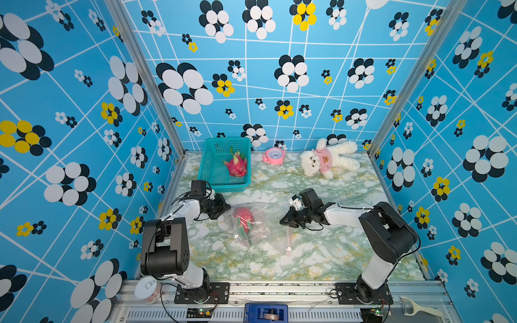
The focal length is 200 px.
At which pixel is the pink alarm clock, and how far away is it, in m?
(273, 155), 1.178 m
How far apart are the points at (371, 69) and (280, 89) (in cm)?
41.4
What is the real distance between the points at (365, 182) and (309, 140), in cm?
39.6
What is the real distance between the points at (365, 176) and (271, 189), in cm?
53.8
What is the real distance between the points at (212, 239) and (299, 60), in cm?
87.9
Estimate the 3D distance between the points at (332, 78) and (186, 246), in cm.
90.8
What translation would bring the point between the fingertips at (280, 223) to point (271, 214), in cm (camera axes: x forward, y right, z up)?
5.9, -3.7, 2.3
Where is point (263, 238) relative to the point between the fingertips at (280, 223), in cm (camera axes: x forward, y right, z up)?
-5.4, -7.8, -5.1
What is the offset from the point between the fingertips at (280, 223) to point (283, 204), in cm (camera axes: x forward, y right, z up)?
8.3, 2.4, 6.8
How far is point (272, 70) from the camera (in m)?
0.90
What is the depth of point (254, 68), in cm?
90.2
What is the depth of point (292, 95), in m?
0.98
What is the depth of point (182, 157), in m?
1.24
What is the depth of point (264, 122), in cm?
110.8
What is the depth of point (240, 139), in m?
1.17
